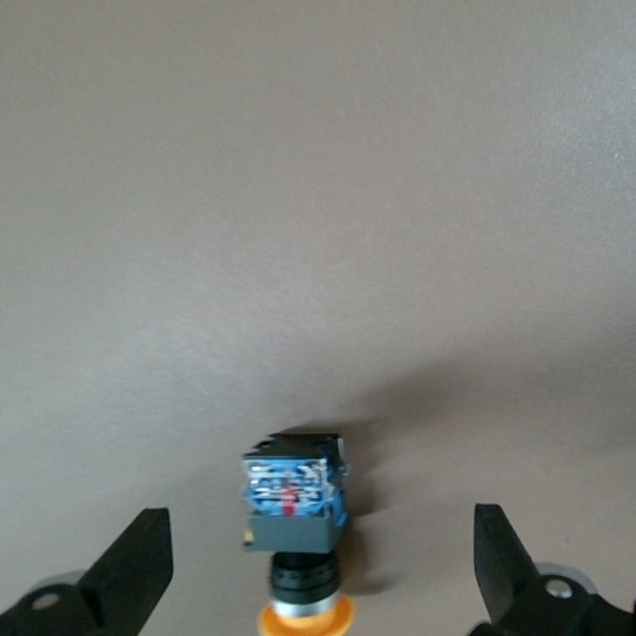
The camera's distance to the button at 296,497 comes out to 19 cm.
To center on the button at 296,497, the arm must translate left.
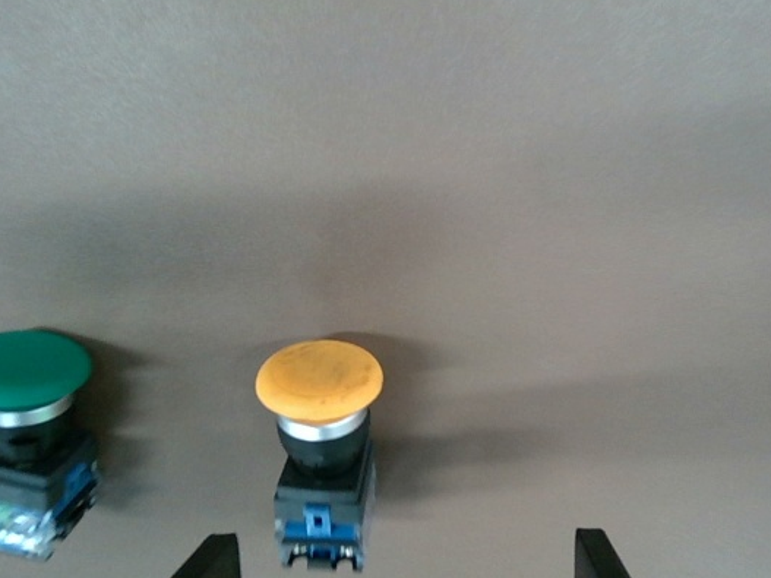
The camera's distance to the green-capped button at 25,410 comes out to 18 cm.
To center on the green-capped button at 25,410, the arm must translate left.
